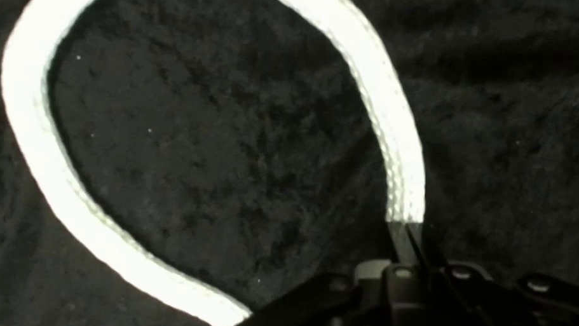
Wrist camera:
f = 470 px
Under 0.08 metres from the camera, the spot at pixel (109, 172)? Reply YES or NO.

NO.

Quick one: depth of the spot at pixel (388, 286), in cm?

Somewhere near 11.9 centimetres.

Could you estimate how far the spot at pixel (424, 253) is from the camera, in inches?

Approximately 5.5 inches.

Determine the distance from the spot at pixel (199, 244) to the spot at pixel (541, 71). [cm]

It's about 14.5 centimetres.

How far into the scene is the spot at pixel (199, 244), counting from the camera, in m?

Roughly 0.191 metres.

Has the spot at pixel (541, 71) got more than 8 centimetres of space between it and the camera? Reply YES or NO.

YES.

